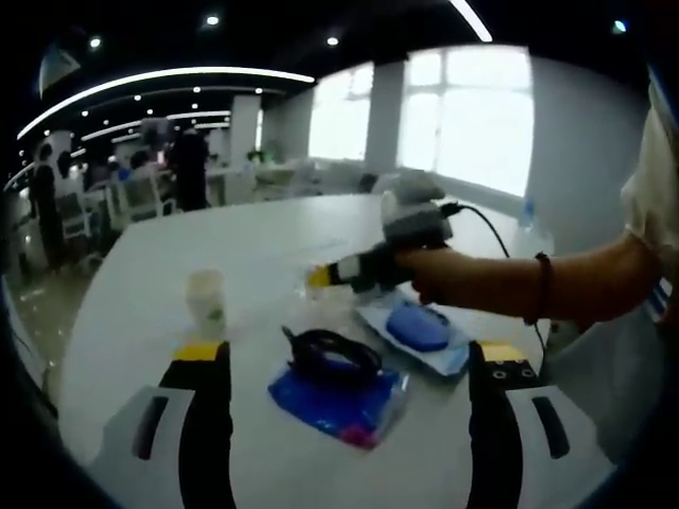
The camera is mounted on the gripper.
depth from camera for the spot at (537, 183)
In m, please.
about 1.539 m
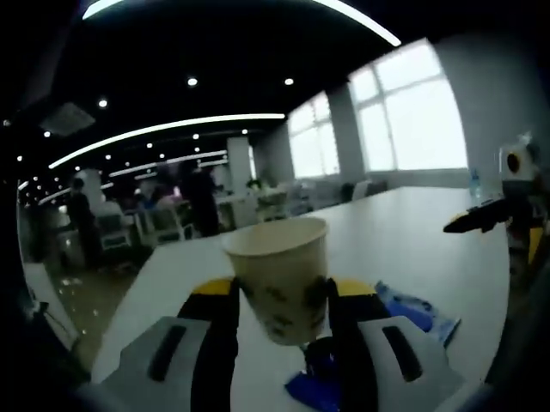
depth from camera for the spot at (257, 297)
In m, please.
about 0.091 m
